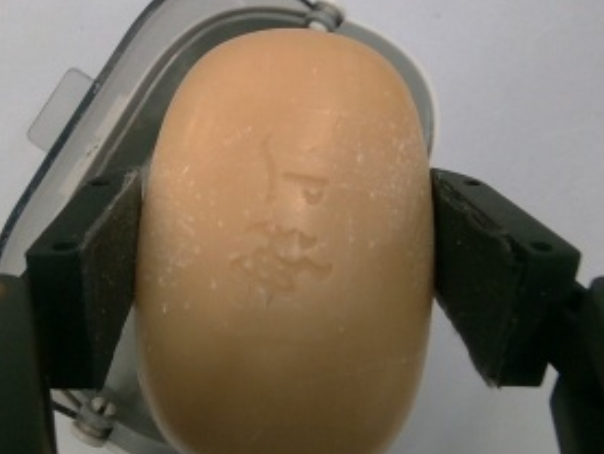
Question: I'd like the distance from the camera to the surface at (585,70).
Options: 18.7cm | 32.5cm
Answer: 18.7cm

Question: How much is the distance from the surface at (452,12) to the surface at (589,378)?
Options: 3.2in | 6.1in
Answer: 6.1in

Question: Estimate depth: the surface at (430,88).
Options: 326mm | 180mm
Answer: 180mm

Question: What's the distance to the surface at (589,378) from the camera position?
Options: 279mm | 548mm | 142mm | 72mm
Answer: 72mm

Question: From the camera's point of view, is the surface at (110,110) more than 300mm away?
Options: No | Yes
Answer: No

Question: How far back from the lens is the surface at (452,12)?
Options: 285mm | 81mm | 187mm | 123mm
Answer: 187mm

